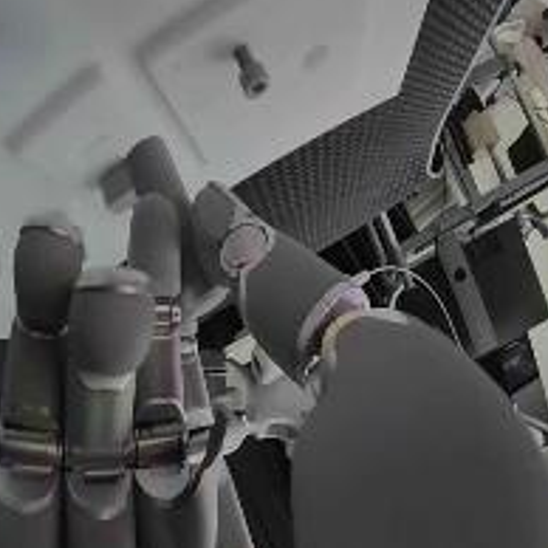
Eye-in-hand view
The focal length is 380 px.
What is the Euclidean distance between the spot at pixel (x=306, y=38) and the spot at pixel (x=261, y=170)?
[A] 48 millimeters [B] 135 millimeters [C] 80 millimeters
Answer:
B
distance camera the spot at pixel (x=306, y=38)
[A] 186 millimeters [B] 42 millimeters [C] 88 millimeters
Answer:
A
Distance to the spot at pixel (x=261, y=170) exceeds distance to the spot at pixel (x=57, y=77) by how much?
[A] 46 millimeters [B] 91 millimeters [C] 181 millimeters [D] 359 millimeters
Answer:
C
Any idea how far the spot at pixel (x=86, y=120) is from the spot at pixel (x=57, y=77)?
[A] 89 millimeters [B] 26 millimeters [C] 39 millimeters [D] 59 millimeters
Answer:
B
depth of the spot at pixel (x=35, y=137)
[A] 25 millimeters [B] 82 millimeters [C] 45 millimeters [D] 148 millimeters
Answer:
D
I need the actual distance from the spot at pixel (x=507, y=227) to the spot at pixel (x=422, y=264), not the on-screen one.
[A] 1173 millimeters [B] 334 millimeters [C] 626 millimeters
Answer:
B
